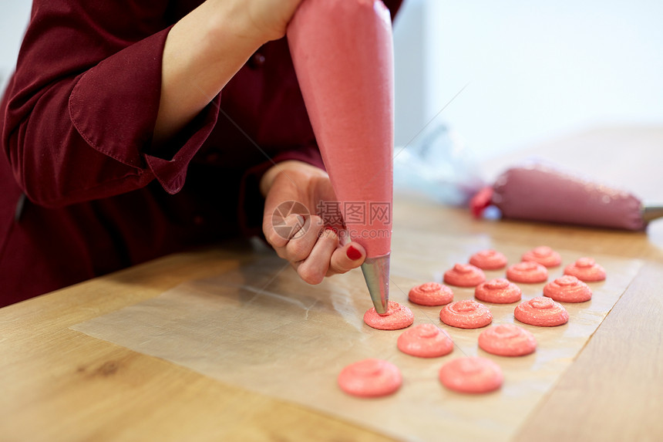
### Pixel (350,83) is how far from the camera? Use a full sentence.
Pixel (350,83) appears at a camera distance of 47.0 cm.

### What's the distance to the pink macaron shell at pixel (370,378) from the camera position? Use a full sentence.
The pink macaron shell at pixel (370,378) is at a depth of 47.0 cm.

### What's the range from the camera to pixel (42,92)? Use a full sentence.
From where the picture was taken, pixel (42,92) is about 58.0 cm away.

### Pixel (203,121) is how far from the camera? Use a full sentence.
The range from the camera to pixel (203,121) is 56.9 cm.

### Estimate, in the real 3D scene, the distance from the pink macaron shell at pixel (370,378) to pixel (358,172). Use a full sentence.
The vector from the pink macaron shell at pixel (370,378) to pixel (358,172) has a length of 13.1 cm.

